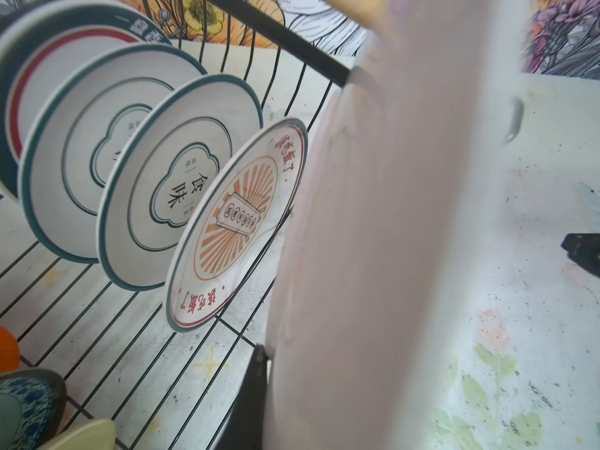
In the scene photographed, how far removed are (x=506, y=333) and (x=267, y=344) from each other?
368 millimetres

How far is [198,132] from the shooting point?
0.187 metres

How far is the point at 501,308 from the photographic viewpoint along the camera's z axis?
351 mm

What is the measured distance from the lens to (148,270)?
0.199 meters

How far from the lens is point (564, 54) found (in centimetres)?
54.4

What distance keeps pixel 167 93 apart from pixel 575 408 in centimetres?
53.6

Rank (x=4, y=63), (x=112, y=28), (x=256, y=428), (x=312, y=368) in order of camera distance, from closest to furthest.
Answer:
(x=256, y=428) → (x=312, y=368) → (x=4, y=63) → (x=112, y=28)

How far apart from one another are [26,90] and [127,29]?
3.35 inches

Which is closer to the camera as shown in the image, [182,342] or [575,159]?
[182,342]

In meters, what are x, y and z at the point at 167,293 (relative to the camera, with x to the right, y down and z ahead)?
(-0.073, 0.035, 0.134)

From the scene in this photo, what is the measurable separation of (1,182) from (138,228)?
0.086 meters

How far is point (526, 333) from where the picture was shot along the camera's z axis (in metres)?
0.348

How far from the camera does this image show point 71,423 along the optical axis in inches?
8.20

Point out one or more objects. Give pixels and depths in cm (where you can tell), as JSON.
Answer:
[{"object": "orange sunburst plate", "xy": [233, 230], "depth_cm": 20.7}, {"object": "large pale plate", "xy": [373, 253]}]

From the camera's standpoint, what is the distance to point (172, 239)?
221 millimetres

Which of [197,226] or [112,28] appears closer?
[197,226]

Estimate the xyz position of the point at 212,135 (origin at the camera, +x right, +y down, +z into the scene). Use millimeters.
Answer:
(-74, -70, 203)

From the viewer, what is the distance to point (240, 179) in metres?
0.175
